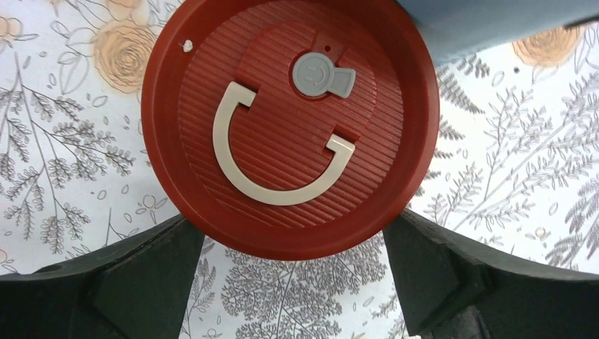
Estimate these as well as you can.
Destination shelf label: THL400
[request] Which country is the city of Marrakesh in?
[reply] Marrakesh is in Morocco.
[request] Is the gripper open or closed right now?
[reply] The gripper is open, with its two dark fingers spread apart.
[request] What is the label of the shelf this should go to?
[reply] THL400
[request] Compute the depth of the spot at [117, 248] in camera coordinates. Use inches.
[reply] 3.5 in
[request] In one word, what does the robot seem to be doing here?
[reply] Grasping
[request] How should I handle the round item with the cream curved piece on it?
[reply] Hold it gently by the rim.
[request] Is the spot at [379, 256] nearer to the camera than the cream C-shaped handle at [274, 197], or the other way round?
[reply] the cream C-shaped handle at [274, 197]
